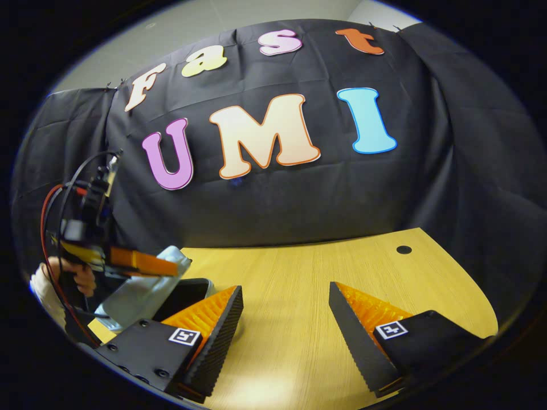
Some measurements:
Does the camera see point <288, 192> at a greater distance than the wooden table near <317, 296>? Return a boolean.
True
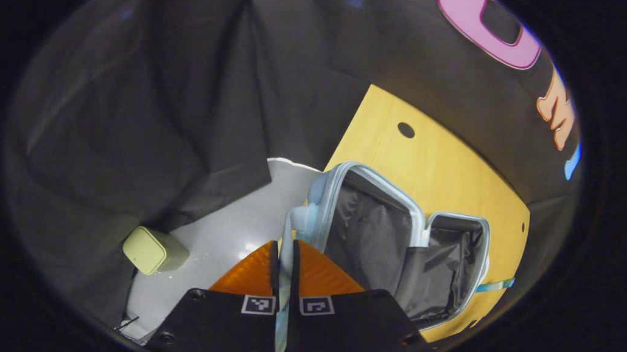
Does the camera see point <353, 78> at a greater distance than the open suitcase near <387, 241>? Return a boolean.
True
